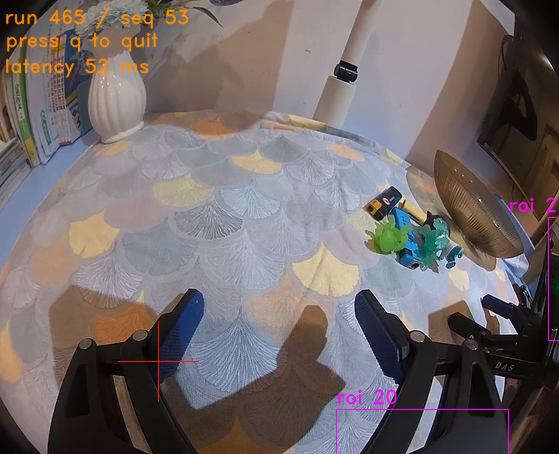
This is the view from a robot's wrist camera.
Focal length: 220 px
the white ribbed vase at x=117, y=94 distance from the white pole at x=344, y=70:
311 mm
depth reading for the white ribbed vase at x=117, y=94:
172 mm
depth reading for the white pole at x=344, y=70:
233 mm
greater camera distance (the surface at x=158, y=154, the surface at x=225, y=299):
the surface at x=158, y=154
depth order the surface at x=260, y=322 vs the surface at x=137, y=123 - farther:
the surface at x=137, y=123
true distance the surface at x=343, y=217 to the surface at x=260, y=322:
133 mm
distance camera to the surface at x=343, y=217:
206 mm
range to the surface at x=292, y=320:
126 mm
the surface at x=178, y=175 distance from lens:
188 mm
